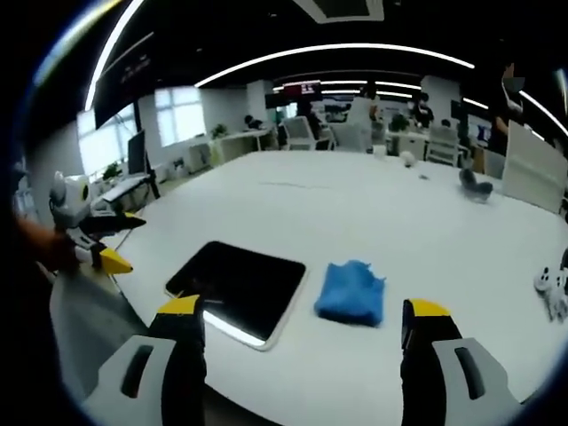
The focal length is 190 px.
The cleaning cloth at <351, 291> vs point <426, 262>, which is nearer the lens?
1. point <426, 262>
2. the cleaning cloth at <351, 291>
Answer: 2.
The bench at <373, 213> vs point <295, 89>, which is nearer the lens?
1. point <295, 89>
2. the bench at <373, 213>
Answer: 2.
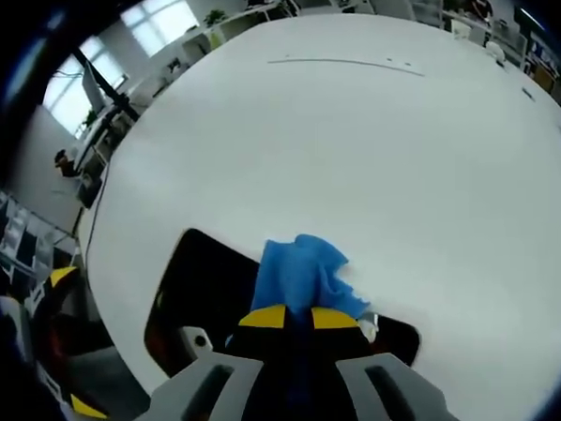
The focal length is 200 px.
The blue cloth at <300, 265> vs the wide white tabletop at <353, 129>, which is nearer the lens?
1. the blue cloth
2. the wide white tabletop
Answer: 1.
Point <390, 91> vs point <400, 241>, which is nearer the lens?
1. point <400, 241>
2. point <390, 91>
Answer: 1.
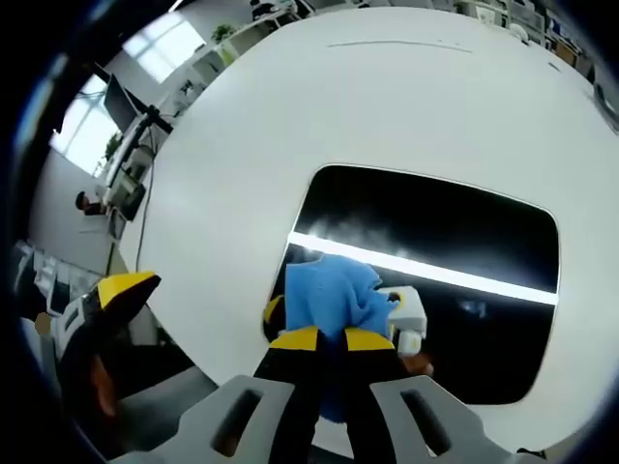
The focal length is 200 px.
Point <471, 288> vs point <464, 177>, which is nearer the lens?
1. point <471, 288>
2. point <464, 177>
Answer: 1.
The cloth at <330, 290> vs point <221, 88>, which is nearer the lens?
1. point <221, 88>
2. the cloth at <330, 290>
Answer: 2.
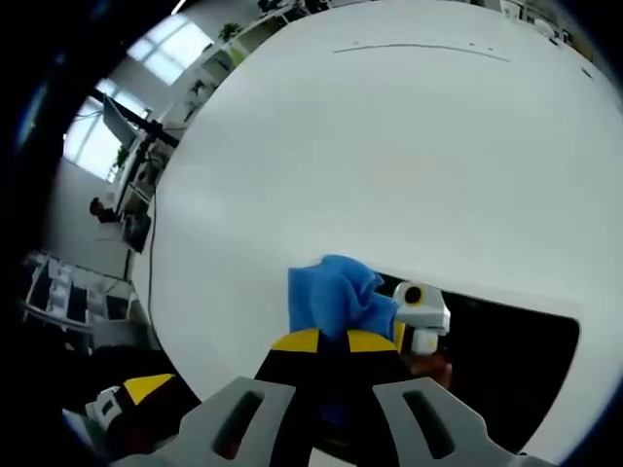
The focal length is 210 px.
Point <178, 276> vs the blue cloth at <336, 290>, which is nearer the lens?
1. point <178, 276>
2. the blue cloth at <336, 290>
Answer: 2.
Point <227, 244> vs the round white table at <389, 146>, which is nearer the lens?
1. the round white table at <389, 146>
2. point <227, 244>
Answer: 1.
